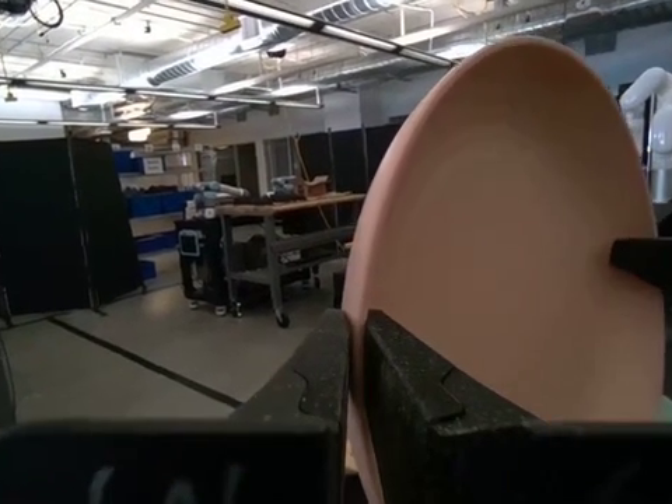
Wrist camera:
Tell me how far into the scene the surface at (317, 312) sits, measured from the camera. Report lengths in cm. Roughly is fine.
412 centimetres
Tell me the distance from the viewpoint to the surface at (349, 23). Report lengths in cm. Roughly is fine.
491 centimetres
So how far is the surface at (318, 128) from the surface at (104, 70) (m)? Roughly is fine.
2.75 metres
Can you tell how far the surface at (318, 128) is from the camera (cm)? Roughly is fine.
586 centimetres
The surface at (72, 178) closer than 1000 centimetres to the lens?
Yes
